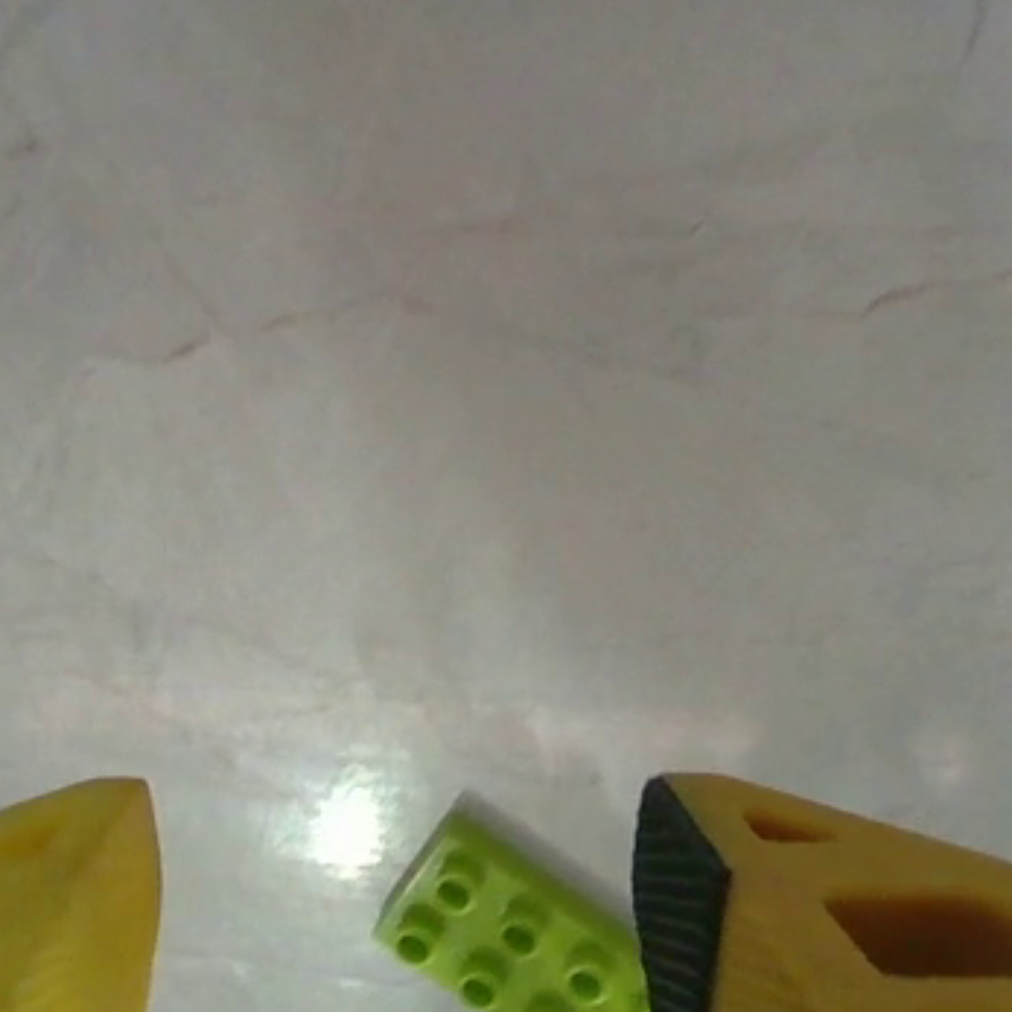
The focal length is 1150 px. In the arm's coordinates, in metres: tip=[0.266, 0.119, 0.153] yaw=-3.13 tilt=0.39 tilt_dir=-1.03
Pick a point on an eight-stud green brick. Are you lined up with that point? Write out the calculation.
Eight-stud green brick: at (540, 958)
Spot straight below the gripper: (536, 491)
Offset right in the image: about 0.003 m
Offset up in the image: about -0.097 m
Image right, in the arm's axes = (cos(yaw), sin(yaw)) = (cos(-3.13), sin(-3.13)) = (-1.000, -0.012)
Image up, in the arm's axes = (-sin(yaw), cos(yaw)) = (0.012, -1.000)
Move = offset right * image right + offset up * image up = 0.003 * (-1.000, -0.012) + (-0.097) * (0.012, -1.000) = (-0.004, 0.097) m
Goal = tip + move = (0.266, 0.119) + (-0.004, 0.097) = (0.262, 0.216) m
Distance to move = sqrt((-0.004)^2 + 0.097^2) = 0.097 m
Lined up (within 0.02 m)? 0.097 >= 0.02, so no
